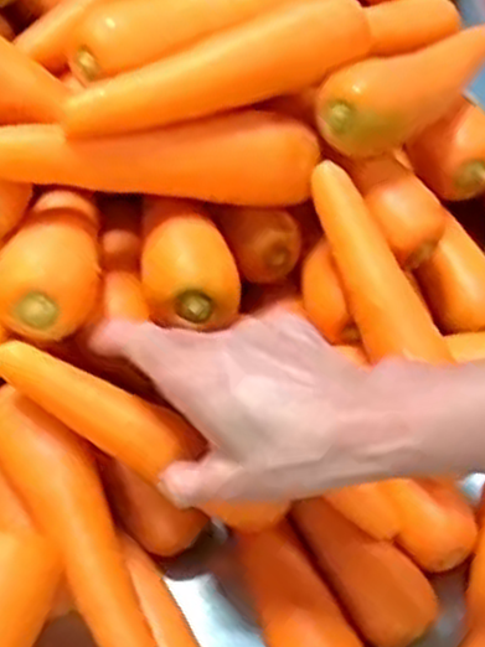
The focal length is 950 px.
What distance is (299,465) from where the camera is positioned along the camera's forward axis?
15.92 inches

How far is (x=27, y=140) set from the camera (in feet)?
1.560

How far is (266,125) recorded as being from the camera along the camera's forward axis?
1.700 ft

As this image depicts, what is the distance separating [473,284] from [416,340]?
0.107 metres

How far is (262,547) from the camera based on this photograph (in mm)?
518

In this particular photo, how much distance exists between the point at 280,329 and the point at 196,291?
2.42 inches

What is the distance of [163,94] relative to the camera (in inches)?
19.17

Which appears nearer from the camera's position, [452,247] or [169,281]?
[169,281]

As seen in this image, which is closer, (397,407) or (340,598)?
(397,407)

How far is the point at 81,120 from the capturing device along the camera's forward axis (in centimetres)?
47.7

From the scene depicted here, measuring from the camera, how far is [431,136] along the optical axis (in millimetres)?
594

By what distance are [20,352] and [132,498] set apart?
10.7cm

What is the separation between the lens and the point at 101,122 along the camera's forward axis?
0.481 m

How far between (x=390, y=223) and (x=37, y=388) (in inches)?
8.30

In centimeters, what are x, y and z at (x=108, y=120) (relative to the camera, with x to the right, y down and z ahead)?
(-6.3, -9.6, 48.2)

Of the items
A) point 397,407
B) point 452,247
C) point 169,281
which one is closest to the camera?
point 397,407

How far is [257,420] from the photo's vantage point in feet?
1.351

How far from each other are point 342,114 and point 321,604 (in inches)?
10.12

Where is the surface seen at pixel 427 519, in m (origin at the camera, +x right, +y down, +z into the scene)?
(0.101, 0.108, 0.505)

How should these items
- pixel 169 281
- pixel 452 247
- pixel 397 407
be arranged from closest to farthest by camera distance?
pixel 397 407
pixel 169 281
pixel 452 247

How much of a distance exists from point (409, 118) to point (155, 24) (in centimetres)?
14.1

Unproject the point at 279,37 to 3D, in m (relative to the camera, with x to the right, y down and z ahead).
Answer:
(0.020, -0.142, 0.500)
